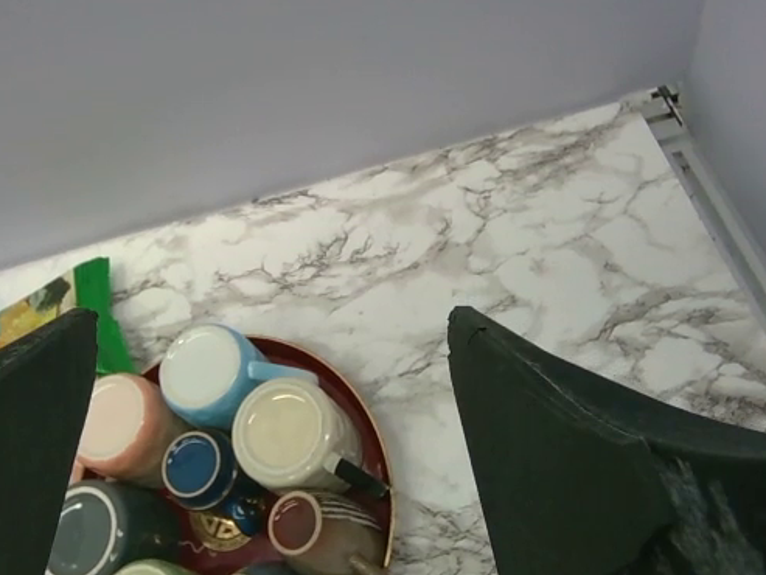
**Question:** If the next step is grabbing the dark blue mug @ (x=205, y=479), which way, left or right in the camera image, should the gripper head?
**Answer:** left

**Question:** Would the left arm have the shorter reach to the red tray @ (x=216, y=549), if arms stood at the photo's left and right edges?
**Answer:** yes

